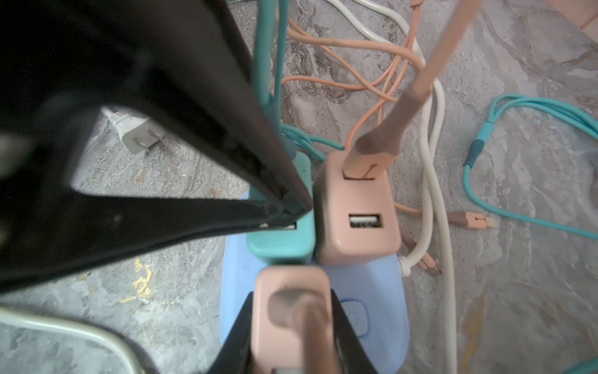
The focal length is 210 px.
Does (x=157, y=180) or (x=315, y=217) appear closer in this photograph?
(x=315, y=217)

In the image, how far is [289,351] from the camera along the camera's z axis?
6.2 centimetres

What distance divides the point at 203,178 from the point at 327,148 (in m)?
0.104

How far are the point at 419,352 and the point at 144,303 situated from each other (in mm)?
174

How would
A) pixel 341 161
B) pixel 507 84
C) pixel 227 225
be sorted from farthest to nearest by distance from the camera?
pixel 507 84, pixel 341 161, pixel 227 225

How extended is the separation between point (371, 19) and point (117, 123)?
11.04 inches

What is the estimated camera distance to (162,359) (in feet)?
0.413

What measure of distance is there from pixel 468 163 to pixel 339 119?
0.341 feet

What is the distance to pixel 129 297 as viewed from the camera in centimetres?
13.8

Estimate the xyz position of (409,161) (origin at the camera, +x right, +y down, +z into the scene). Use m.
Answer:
(0.104, -0.016, 0.173)

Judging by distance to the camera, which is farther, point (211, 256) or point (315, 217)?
point (211, 256)

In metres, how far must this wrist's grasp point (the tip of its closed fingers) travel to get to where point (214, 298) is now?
0.066

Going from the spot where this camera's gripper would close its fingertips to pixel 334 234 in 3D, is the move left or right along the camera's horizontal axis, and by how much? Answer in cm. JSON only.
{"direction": "right", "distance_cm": 1.9}

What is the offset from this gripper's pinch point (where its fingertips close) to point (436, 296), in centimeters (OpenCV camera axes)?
(10.1, 1.9, 4.2)

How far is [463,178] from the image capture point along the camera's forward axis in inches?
6.26

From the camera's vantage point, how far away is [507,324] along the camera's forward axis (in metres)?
0.131

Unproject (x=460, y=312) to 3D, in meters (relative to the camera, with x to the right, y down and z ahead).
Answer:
(0.113, 0.077, 0.133)

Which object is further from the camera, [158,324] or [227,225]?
[158,324]

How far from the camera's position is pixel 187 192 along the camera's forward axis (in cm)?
16.5

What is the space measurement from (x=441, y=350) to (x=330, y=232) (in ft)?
0.398

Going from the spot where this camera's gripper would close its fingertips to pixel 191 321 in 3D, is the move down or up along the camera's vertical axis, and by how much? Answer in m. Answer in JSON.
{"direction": "down", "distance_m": 0.032}

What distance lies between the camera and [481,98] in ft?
0.647

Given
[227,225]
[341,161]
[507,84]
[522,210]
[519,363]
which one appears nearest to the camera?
[227,225]

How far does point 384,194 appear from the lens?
0.079 metres

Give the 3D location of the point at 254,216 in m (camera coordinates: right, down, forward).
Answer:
(-0.010, 0.010, 0.068)

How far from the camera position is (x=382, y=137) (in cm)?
6.3

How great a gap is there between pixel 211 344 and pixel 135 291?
61 mm
